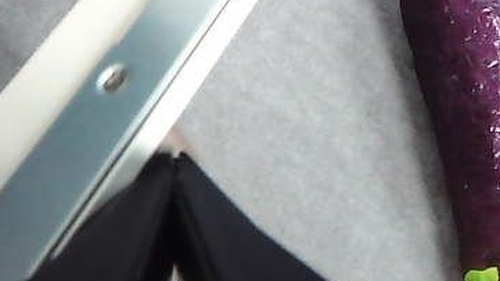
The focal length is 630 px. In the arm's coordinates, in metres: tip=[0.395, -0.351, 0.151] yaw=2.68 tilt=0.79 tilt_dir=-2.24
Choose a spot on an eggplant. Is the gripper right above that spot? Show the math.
Eggplant: at (456, 18)
Going straight down, the gripper lands at: (108, 258)
Gap right in the image ~ 0.148 m
Gap up in the image ~ 0.100 m
Image right, in the arm's axes = (cos(yaw), sin(yaw)) = (cos(2.68), sin(2.68)) = (-0.895, 0.445)
Image up, in the arm's axes = (-sin(yaw), cos(yaw)) = (-0.445, -0.895)
Move = gap right * image right + gap up * image up = 0.148 * (-0.895, 0.445) + 0.100 * (-0.445, -0.895) = (-0.177, -0.024) m
New position = tip + move = (0.395, -0.351) + (-0.177, -0.024) = (0.218, -0.375) m
Distance to move = sqrt((-0.177)**2 + (-0.024)**2) = 0.179 m
Lined up (within 0.02 m)? 0.179 >= 0.02, so no
